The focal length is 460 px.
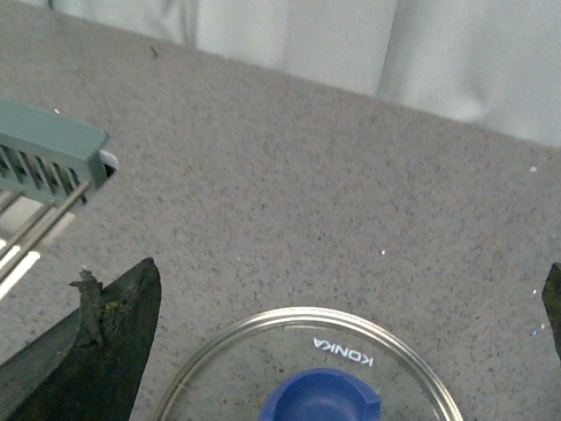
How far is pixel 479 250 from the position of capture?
0.34m

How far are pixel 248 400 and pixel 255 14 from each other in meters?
0.35

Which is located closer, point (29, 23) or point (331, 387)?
point (331, 387)

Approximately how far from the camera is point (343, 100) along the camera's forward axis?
44.9 cm

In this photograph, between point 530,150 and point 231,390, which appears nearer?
point 231,390

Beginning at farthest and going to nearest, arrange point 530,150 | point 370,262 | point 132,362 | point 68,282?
point 530,150 > point 370,262 > point 68,282 > point 132,362

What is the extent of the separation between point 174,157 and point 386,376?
23.6cm

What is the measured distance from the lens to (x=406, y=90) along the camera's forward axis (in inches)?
17.77

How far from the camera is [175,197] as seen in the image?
352 mm

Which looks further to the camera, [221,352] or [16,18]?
[16,18]

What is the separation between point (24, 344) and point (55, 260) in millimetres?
58

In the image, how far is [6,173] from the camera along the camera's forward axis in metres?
0.44

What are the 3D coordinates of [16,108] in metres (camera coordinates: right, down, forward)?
(-0.231, -0.089, 0.410)

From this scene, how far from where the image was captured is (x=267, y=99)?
44.2 centimetres

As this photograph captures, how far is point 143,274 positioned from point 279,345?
197mm

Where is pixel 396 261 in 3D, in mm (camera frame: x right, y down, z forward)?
(82, 36, 323)

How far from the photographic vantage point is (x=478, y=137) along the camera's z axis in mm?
425

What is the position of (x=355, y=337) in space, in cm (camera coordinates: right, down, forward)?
(4.6, 7.8, 28.2)

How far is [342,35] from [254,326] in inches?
11.18

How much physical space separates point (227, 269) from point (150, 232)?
63 millimetres

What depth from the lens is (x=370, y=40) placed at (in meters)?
0.42

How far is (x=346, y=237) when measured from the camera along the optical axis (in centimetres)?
33.6

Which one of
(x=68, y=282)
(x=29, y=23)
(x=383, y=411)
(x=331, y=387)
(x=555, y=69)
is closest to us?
(x=331, y=387)
